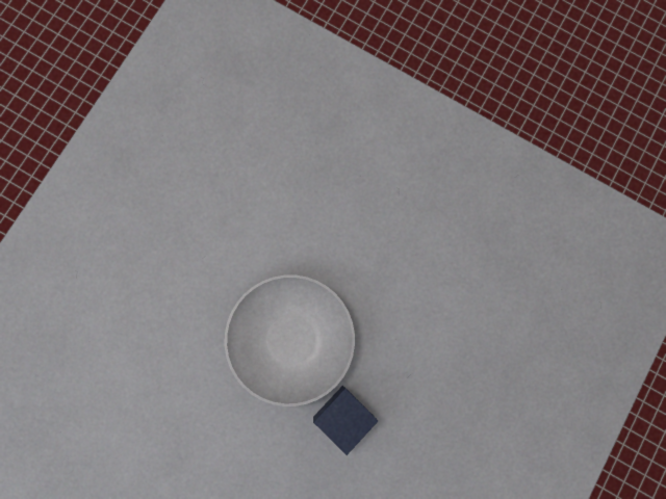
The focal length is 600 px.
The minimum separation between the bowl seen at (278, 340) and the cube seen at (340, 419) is 8 mm.
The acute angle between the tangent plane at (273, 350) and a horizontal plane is 0°.
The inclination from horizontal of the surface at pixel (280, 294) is 40°.
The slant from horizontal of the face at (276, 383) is 38°.
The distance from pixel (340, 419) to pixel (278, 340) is 121 mm.
